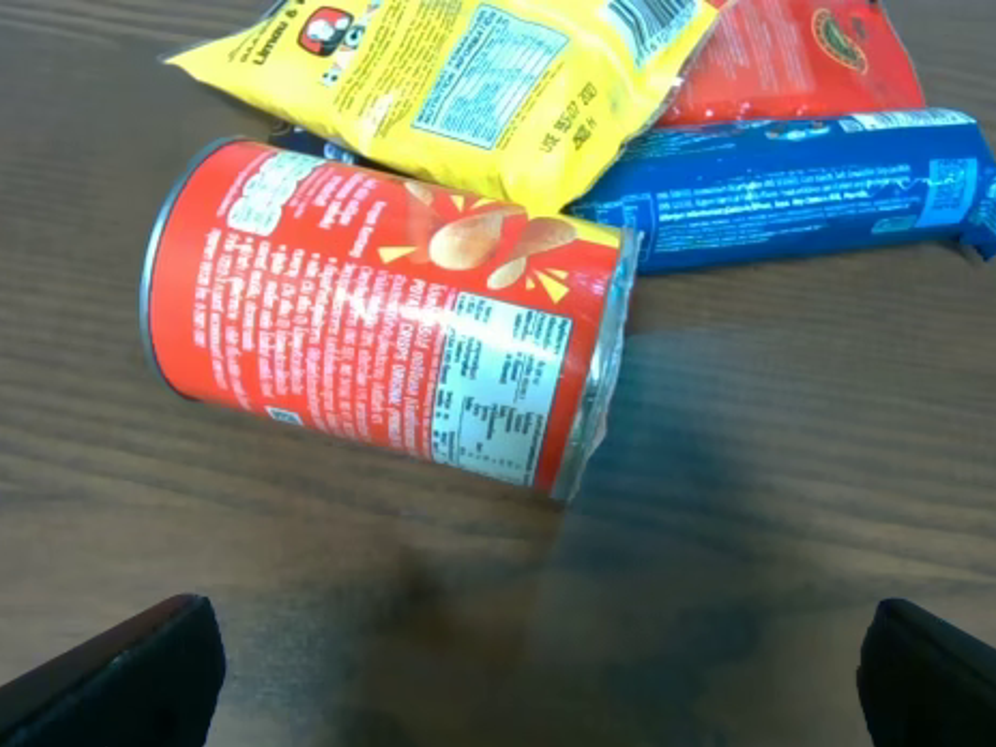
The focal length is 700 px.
Operator: Would a robot be mistaken if it reported that the yellow packet at pixel (x=466, y=78) appears left of the red packet at pixel (x=786, y=52) in the camera image?
Robot: No.
Operator: To push the red packet at pixel (x=786, y=52) off the nearer of the photo's left and right edges, which side of it do I poke, left or right?
Robot: Left.
Operator: Suppose the wrist-camera picture is spun 180 degrees. Of the red can at pixel (x=389, y=323) or the blue packet at pixel (x=812, y=194), which ends up closer to the image's top?
Robot: The red can.
Operator: Reading the picture like a line of English text, which of the blue packet at pixel (x=812, y=194) or the yellow packet at pixel (x=466, y=78) would you reach last?
Robot: The blue packet.
Operator: Starting at the camera, which would the arm touch after the shorter straight move, the red can at pixel (x=389, y=323) or the blue packet at pixel (x=812, y=194)?
Robot: The red can.
Operator: Setting something down next to the blue packet at pixel (x=812, y=194) but not between the red can at pixel (x=389, y=323) and the blue packet at pixel (x=812, y=194), which side of the blue packet at pixel (x=812, y=194) should it go, right or left?
Robot: Right.
